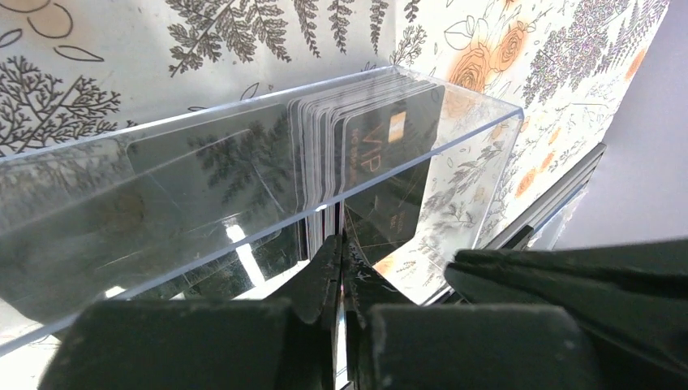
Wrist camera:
depth of the surface at (586, 231)
Round it.
Answer:
66cm
Looking at this photo, what's the depth of the surface at (46, 203)? Round it.
Answer:
9cm
What depth does the camera see the surface at (329, 295) at? Round it.
Answer:
8cm
